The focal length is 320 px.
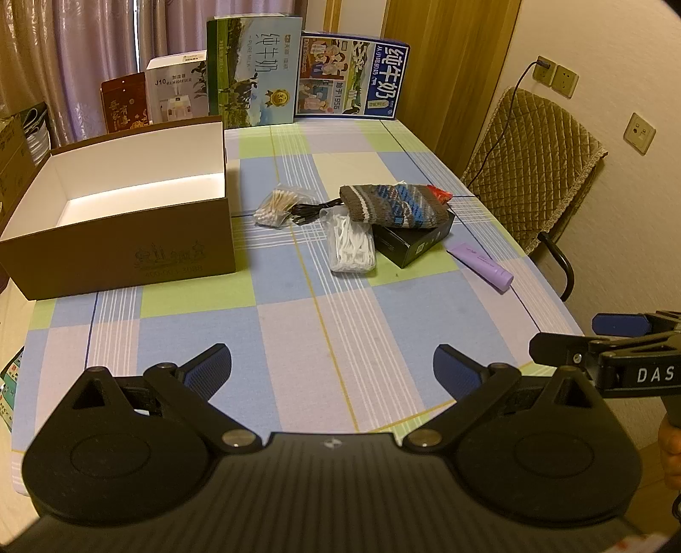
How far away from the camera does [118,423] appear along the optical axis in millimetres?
54

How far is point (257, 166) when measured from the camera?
57.4cm

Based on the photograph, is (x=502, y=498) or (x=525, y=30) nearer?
(x=502, y=498)

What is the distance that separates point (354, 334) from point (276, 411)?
0.13 meters

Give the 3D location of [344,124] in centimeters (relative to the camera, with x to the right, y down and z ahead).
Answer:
(2.9, -37.0, 75.1)

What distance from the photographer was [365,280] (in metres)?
0.42

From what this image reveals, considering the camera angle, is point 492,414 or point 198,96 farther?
point 198,96

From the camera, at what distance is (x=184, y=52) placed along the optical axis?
3.680 feet

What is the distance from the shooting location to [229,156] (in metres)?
0.59

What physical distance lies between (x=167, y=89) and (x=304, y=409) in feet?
2.20

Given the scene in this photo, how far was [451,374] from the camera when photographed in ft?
0.37

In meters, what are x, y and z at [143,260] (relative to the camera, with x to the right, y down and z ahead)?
(-0.230, -0.010, 0.335)

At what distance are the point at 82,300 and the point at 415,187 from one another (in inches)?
20.02

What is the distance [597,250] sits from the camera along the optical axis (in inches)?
28.77

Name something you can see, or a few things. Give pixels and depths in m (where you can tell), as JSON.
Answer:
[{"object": "purple tube", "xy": [483, 267], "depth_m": 0.437}, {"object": "checked bench", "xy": [324, 336], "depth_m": 0.354}, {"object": "black cable", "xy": [309, 212]}, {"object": "black carton", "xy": [415, 240], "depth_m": 0.417}, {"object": "knitted pouch", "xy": [394, 203], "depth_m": 0.421}]

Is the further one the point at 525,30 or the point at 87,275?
the point at 525,30

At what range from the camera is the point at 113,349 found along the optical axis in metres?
0.30

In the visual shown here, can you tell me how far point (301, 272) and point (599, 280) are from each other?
0.94m
